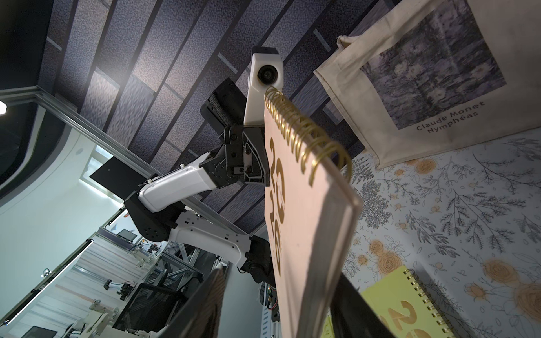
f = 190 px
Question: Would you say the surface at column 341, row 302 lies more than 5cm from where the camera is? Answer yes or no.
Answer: yes

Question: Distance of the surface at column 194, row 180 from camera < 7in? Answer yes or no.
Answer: no

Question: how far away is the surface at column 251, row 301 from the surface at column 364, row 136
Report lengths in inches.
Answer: 22.8

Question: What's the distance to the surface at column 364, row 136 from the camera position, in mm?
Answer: 503

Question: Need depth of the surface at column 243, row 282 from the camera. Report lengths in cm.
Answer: 70.9

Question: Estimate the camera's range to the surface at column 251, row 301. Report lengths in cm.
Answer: 60.8

